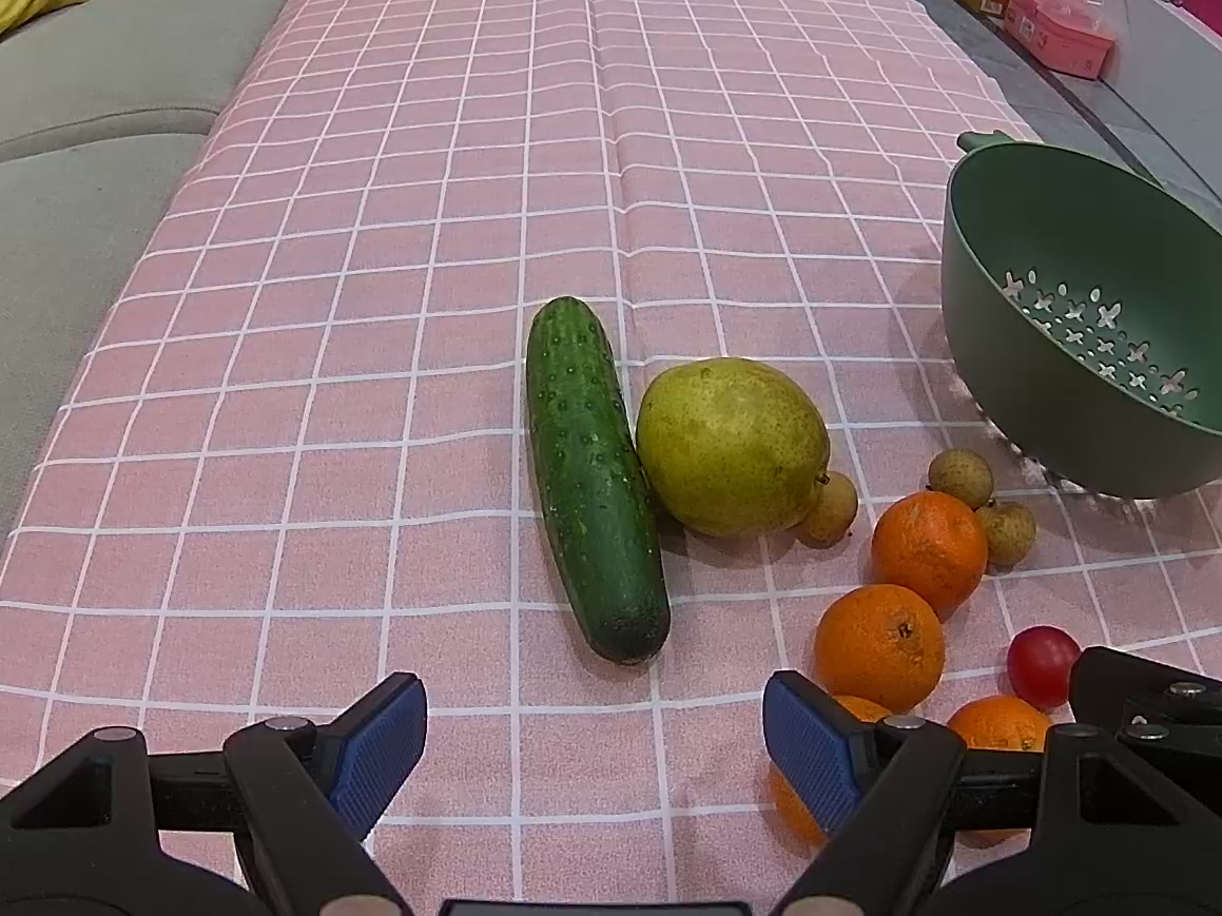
To push the cucumber closer to the red tomato at (1044, 666), which way in the camera image should the gripper shove it, left or right?
=> right
Suppose the picture is rotated 270 degrees counterclockwise. Is the red tomato at (1044, 666) then in the bottom or top half?
=> bottom
Suppose a haze effect is added that grows stronger toward the bottom of the picture; which of the cucumber or the red tomato at (1044, 666) looks hazier?
=> the red tomato
